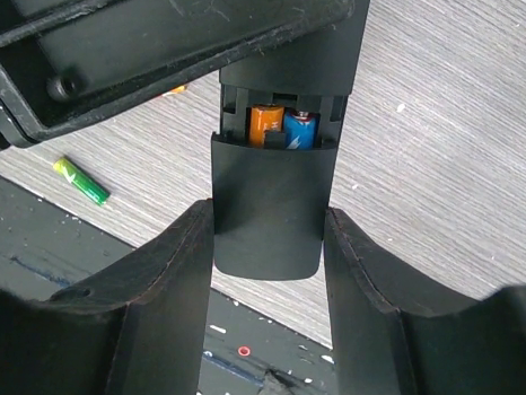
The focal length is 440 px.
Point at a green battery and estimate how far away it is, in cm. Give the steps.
Pixel: (63, 166)
Endpoints: (58, 161), (105, 201)
Span in pixels = √((105 − 58)² + (201 − 161)²) = 62 px
Real span ≈ 4.2 cm
Depth = focal length × real span / span in pixels = 440 × 4.2 / 62 = 29.8 cm
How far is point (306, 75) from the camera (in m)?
0.119
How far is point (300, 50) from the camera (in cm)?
11.5
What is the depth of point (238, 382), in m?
0.368
